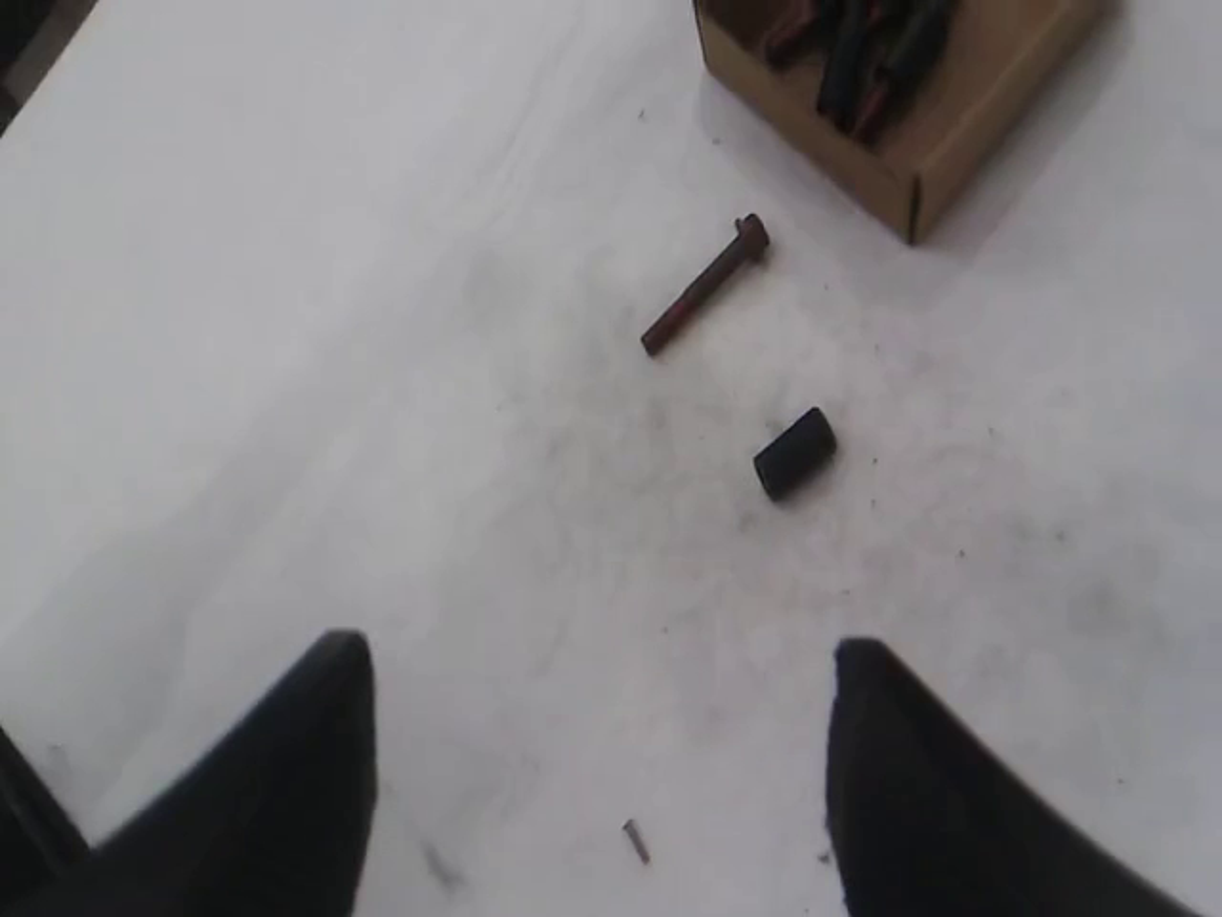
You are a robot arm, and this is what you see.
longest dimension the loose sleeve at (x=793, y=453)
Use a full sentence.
Measured along its longest side, the loose sleeve at (x=793, y=453) is about 3.3 cm.

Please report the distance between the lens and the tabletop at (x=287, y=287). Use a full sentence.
From the lens, the tabletop at (x=287, y=287) is about 46.0 cm away.

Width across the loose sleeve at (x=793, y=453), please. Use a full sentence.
Side to side, the width of the loose sleeve at (x=793, y=453) is about 2.0 cm.

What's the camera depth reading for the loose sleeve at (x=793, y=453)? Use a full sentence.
Measured from the camera, the loose sleeve at (x=793, y=453) is 35.4 cm away.

